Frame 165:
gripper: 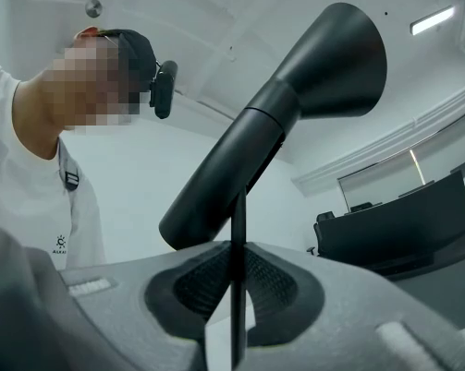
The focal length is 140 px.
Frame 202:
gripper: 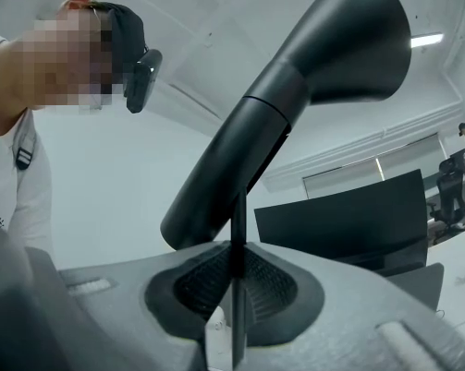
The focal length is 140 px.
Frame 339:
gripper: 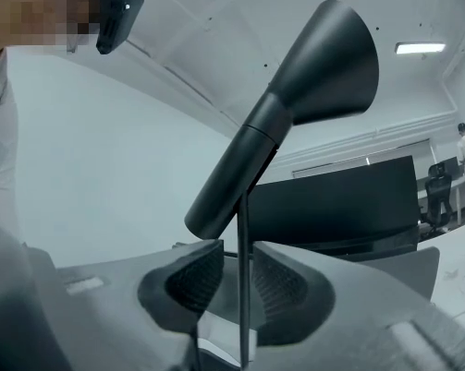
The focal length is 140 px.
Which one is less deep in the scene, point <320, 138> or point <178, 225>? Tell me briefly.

Point <178, 225>, I think.

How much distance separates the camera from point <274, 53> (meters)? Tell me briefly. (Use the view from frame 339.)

About 1.72 meters.

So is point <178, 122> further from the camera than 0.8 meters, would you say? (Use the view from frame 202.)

yes

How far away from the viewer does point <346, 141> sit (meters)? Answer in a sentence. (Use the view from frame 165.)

The depth is 2.38 meters.

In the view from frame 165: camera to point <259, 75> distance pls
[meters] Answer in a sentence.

It's about 2.01 meters away.

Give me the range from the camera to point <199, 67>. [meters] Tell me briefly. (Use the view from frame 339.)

Looks like 2.04 meters.

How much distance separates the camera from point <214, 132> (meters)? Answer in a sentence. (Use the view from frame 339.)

It's roughly 2.51 meters from the lens.

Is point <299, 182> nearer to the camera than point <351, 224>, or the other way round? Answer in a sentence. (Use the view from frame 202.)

Point <351, 224> sits closer.

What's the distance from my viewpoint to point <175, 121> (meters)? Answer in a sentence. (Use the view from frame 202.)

I'd say 1.87 meters.

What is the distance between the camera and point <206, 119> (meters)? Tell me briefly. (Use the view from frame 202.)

About 2.50 meters from the camera.

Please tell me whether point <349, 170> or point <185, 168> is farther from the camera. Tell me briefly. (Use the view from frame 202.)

Point <349, 170>.

